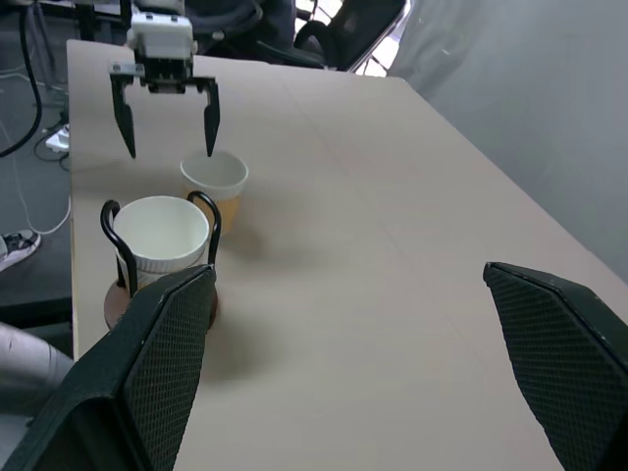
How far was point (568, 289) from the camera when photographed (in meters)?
0.076

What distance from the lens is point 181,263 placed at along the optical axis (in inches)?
11.75

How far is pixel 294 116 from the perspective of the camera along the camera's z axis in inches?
28.45

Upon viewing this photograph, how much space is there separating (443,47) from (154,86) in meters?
1.081

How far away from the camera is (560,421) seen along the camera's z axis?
0.074m

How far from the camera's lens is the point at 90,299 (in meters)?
0.363

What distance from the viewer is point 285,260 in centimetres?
46.4

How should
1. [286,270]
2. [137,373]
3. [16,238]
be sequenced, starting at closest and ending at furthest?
[137,373], [286,270], [16,238]

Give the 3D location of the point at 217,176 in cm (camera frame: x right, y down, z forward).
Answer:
(-10.7, -6.7, 44.8)

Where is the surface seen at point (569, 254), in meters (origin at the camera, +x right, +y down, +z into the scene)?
(0.445, 0.034, 0.660)

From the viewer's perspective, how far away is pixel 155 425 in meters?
0.066

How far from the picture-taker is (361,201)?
58.9cm

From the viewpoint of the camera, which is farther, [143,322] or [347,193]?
[347,193]

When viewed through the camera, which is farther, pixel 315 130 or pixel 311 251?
pixel 315 130

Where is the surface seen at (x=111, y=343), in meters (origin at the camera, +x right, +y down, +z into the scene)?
(-0.034, 0.019, 0.065)

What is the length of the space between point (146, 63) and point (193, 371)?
35.6cm

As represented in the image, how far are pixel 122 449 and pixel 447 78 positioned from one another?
1.306 m

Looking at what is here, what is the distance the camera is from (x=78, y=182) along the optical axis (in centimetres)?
45.8

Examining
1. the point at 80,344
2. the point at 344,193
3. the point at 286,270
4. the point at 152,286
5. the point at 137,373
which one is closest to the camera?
the point at 137,373

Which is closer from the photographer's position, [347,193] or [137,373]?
[137,373]

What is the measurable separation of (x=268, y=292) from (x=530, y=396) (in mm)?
355

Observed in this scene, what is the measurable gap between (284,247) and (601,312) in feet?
1.366

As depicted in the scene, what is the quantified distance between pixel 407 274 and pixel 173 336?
46.1 cm
